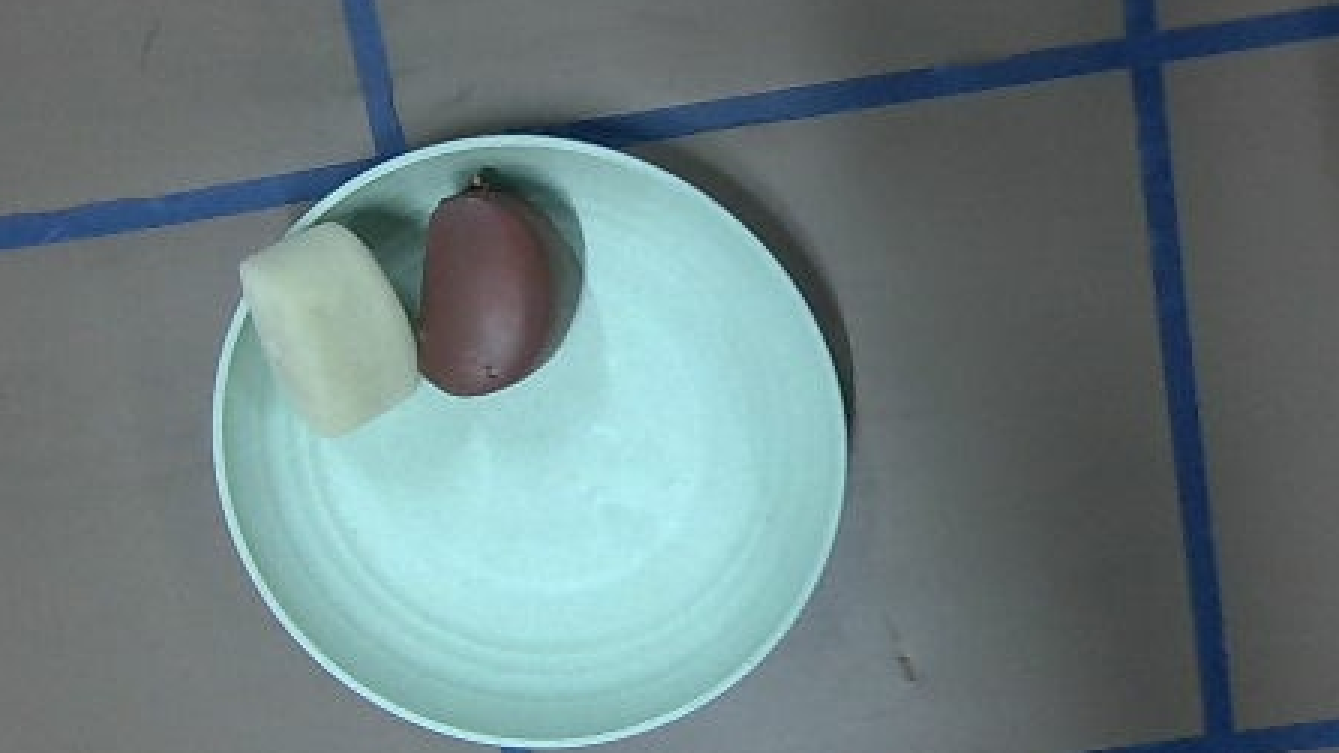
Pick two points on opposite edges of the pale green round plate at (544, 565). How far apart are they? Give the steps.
Real size ≈ 20.1 cm
Edges: (214, 441), (845, 441)
Apparent size = 845 − 214 = 631 px
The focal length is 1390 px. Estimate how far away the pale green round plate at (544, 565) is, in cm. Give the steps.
Distance from the camera = focal length × real size / apparent size = 1390 × 20.1 / 631 = 44.3 cm
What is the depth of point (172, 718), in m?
0.490
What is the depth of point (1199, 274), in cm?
45.3
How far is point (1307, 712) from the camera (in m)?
0.481
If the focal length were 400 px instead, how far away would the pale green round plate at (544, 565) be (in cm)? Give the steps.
Distance from the camera = focal length × real size / apparent size = 400 × 20.1 / 631 = 12.7 cm
